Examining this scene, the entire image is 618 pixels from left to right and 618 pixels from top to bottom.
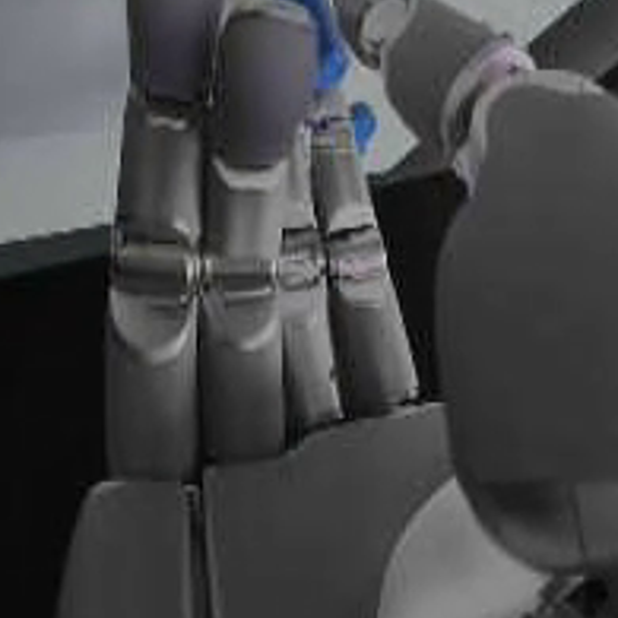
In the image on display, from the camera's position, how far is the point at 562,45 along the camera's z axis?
0.34 m

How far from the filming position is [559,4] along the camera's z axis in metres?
0.24

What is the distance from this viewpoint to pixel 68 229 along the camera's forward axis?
0.806 feet

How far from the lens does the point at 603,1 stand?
0.882ft

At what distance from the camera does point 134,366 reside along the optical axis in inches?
3.26

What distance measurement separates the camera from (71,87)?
0.14m

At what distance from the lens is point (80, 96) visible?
5.76 inches

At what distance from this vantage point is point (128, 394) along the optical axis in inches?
3.31

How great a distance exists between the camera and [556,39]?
313 mm
